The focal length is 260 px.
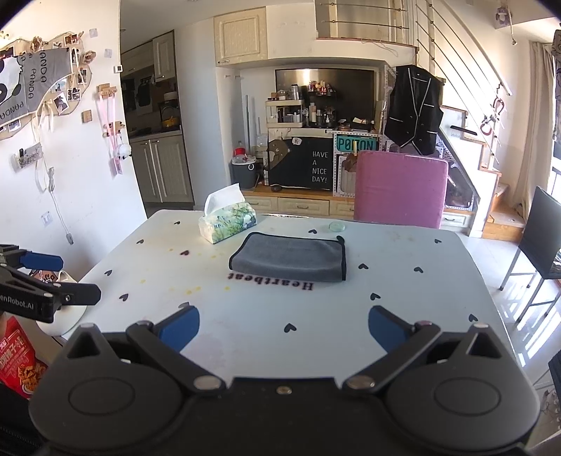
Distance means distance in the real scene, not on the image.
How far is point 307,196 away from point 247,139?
95.8 cm

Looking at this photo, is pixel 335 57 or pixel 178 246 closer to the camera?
pixel 178 246

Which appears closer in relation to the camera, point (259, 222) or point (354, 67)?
point (259, 222)

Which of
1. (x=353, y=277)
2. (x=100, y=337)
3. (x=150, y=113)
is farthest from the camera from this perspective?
(x=150, y=113)

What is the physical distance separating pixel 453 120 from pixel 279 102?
5.002 feet

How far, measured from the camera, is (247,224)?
0.865 meters

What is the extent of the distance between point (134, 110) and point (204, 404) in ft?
12.432

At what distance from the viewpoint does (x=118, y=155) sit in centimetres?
117.5

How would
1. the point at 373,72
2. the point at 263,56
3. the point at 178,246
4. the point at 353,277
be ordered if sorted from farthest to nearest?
the point at 373,72, the point at 263,56, the point at 178,246, the point at 353,277

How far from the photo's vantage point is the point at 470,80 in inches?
56.26

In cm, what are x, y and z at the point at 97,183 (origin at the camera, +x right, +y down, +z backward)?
(-99.2, -31.4, -109.5)

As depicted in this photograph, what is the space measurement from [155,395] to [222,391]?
16mm

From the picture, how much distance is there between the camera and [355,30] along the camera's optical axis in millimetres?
1820

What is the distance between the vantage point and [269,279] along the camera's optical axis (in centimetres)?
66.0

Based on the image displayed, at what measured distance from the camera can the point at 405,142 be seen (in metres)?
1.850

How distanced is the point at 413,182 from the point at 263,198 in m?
1.383

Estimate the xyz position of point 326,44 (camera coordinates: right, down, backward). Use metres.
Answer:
(0.320, -1.557, -1.588)

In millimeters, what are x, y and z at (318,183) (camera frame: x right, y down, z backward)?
(310, -547, -2369)

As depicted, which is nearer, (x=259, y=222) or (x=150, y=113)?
(x=259, y=222)

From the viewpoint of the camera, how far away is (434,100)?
1.587m

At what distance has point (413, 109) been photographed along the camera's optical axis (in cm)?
167.6

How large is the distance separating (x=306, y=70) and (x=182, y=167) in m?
1.611

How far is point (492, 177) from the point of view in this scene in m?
1.799
